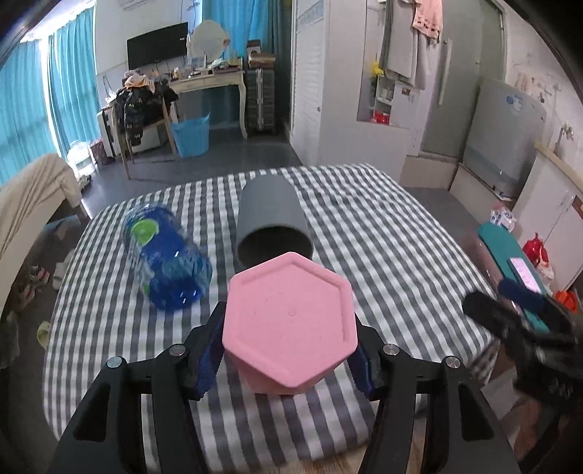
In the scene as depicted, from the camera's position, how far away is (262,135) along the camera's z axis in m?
2.067

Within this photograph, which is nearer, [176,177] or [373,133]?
[373,133]

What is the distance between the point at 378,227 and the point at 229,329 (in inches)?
10.48

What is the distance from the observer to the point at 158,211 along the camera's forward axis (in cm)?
20.1

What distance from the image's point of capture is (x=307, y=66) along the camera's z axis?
104.7 centimetres

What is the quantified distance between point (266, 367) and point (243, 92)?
224.5 cm

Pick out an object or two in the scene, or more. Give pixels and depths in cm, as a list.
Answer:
- checked table (383, 233): 27.9 cm

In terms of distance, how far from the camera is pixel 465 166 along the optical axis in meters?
1.185

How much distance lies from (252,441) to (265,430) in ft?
0.044

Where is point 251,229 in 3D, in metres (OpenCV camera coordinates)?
(-0.026, -0.017, 0.181)

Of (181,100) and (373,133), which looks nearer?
(373,133)

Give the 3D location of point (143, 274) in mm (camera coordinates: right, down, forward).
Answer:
(-113, 20, 156)

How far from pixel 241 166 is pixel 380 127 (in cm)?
101.5

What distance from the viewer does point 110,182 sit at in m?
1.530

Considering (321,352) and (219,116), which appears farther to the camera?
(219,116)

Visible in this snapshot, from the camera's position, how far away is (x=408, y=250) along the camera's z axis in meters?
0.258

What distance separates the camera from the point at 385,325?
0.617 feet

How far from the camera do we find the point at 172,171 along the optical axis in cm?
154.0
